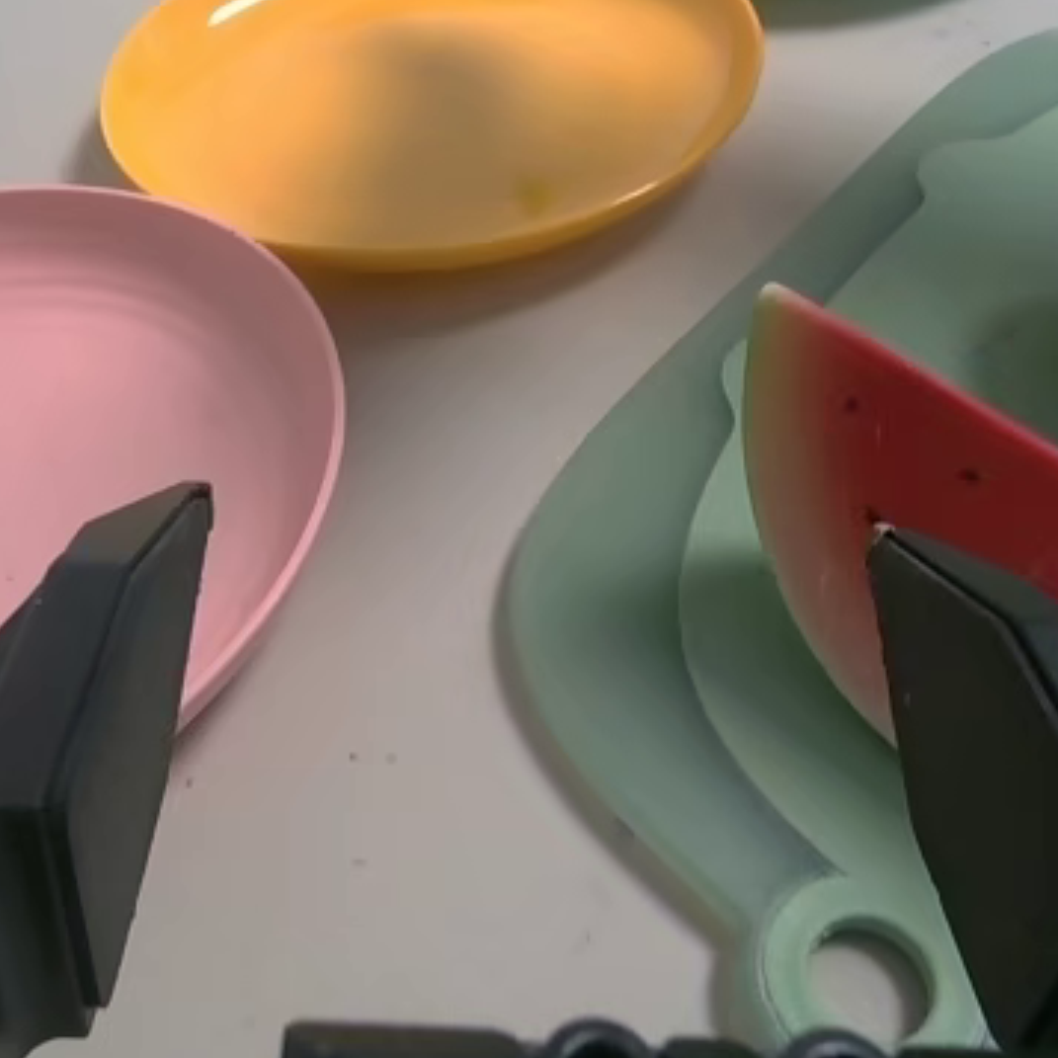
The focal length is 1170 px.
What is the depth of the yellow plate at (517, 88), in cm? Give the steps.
True size ≈ 19.1 cm
Opposite edges: (105, 88), (754, 88)
Size in the image = 754 − 105 = 649 px
Depth = focal length × true size ÷ size in the image = 1170 × 19.1 ÷ 649 = 34.4 cm
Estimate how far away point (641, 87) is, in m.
0.354
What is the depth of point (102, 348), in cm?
29.2
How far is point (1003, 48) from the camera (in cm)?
36.2
